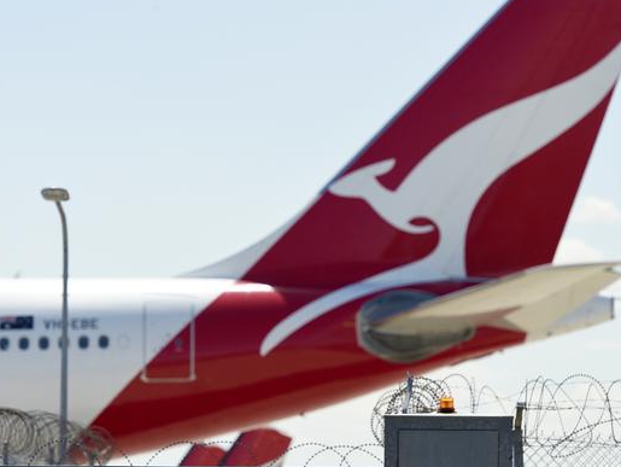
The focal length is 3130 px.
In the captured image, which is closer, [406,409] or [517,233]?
[406,409]

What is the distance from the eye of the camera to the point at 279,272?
53.8m

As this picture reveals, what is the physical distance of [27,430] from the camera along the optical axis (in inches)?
1293

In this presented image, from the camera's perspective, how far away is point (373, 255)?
5380cm

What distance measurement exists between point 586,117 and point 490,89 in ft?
6.35

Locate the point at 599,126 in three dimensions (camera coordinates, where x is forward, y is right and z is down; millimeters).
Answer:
(55308, 5124, -1900)

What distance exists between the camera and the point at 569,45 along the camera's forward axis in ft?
179

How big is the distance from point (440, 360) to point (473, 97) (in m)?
5.67

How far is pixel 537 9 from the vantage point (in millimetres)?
54734

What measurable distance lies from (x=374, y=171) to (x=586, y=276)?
11087 millimetres

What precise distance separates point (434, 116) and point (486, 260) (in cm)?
267

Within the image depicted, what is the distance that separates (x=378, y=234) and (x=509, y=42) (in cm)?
410

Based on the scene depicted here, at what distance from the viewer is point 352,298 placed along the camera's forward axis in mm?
51835

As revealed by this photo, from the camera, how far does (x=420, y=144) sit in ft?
178

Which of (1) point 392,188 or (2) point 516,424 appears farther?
(1) point 392,188

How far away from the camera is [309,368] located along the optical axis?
166 ft

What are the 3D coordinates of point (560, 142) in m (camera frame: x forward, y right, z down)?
(54.66, 4.37, -1.58)

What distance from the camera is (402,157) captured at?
54651 millimetres

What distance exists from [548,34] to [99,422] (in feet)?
34.0

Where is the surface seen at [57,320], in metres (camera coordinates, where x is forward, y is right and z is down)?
(51.60, -4.18, 1.43)

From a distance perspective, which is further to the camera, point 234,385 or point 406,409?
point 234,385
